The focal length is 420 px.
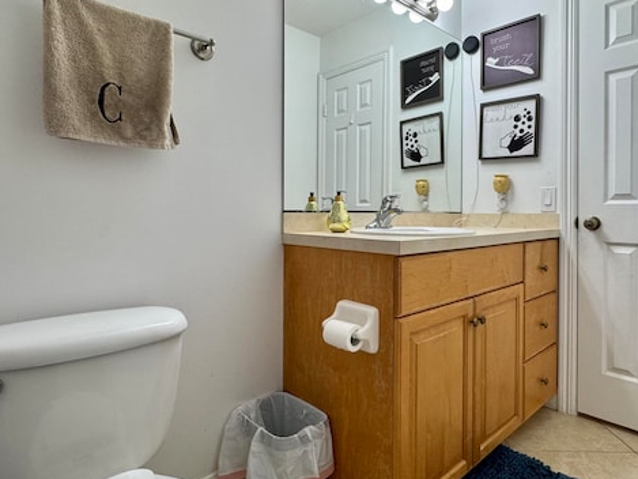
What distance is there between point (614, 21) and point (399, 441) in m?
1.92

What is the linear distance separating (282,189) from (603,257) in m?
1.45

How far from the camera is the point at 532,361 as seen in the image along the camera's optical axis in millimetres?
1743

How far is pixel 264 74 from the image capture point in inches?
57.0

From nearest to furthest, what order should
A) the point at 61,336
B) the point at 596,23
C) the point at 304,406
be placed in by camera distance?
the point at 61,336 < the point at 304,406 < the point at 596,23

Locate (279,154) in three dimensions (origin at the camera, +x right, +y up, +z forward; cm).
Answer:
(-14, 31, 150)

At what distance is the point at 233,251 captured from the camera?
4.59 feet

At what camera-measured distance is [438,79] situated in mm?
2129

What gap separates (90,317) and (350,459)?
84cm

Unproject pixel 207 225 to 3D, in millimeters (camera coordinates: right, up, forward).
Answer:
(-346, 49, 1343)

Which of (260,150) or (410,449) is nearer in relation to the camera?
(410,449)

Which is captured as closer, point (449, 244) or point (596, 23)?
point (449, 244)

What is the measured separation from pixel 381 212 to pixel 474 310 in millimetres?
543

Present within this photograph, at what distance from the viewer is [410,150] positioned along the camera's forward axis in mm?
2039

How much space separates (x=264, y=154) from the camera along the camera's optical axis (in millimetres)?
1461

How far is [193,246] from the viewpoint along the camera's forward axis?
4.32 feet

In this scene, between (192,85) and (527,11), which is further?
(527,11)

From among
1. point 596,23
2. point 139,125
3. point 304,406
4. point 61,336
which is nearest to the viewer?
point 61,336

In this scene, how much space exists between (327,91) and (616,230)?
1.39 metres

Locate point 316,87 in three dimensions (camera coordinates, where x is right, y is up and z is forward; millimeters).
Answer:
(-8, 601, 1616)

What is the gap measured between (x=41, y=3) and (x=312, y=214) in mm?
996

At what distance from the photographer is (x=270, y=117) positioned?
1.47 metres

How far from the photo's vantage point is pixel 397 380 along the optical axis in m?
1.15
